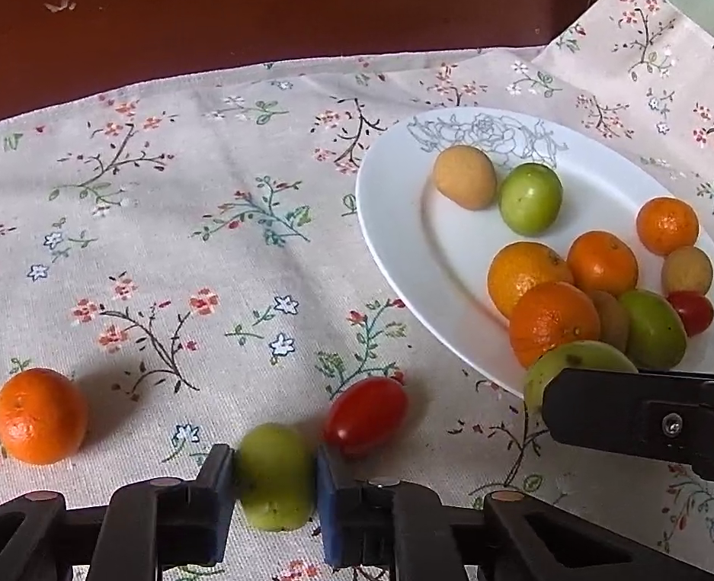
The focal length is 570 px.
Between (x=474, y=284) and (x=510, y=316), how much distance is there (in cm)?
2.5

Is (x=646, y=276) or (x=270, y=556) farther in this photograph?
(x=646, y=276)

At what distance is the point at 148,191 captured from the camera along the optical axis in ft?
0.79

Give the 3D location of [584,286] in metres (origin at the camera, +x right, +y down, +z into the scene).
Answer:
(0.097, -0.003, 0.227)

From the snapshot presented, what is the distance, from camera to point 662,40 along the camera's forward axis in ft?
1.13

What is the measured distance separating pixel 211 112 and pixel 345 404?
179mm

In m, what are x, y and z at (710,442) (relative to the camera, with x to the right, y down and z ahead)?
(0.071, 0.028, 0.094)

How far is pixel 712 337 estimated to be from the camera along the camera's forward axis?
0.23m

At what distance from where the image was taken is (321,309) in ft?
0.71

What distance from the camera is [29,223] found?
21.9 centimetres

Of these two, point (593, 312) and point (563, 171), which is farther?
point (563, 171)

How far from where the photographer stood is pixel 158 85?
0.920 feet

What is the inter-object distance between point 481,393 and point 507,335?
0.03 metres

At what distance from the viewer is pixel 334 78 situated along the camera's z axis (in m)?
0.32

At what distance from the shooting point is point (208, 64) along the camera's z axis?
29.4 centimetres

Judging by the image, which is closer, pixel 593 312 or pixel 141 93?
pixel 593 312

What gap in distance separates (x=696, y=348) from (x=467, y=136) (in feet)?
0.52
